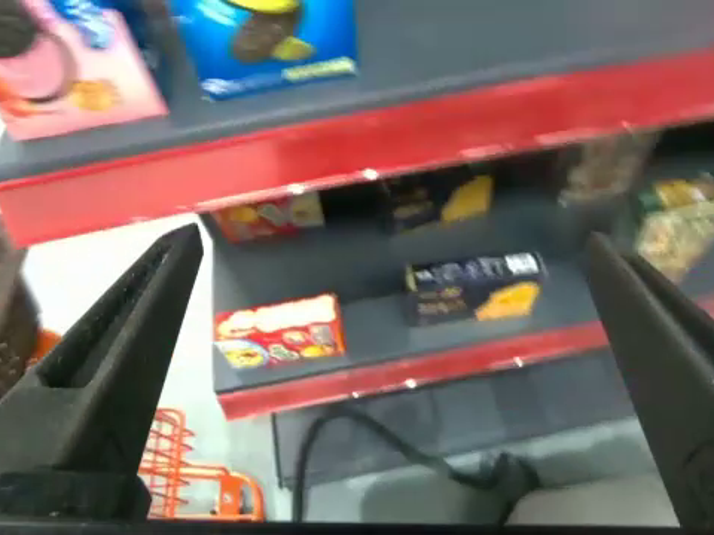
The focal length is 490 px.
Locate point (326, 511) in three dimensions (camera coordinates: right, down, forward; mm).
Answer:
(-65, 537, 1054)

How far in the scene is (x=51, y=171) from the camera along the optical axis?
289 mm

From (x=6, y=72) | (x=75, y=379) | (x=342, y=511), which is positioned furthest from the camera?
(x=342, y=511)

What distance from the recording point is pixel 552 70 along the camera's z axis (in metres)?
0.288

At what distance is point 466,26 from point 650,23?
11.7 centimetres

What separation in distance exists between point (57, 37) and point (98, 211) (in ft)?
0.321

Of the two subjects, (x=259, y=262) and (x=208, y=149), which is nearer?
(x=208, y=149)

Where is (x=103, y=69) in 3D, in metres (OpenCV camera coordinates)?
(-0.137, -0.108, 0.263)

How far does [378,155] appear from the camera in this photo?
295mm

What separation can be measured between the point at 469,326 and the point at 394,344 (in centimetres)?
11.3

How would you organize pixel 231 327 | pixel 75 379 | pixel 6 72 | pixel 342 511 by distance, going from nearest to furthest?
pixel 75 379
pixel 6 72
pixel 231 327
pixel 342 511

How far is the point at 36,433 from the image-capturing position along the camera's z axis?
2.70 inches

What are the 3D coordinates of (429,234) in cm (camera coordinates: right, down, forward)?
(11.9, -5.4, 79.5)

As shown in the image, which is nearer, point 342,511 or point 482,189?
point 482,189

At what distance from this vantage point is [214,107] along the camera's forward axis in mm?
296

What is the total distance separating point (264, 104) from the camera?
0.292m

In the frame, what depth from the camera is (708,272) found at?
69.0 cm

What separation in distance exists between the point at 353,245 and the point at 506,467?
2.049ft

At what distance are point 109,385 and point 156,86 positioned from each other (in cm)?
25.0

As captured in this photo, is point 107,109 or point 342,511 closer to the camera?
point 107,109

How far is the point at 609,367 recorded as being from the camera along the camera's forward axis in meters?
1.103

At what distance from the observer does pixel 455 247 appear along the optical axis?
77.5cm
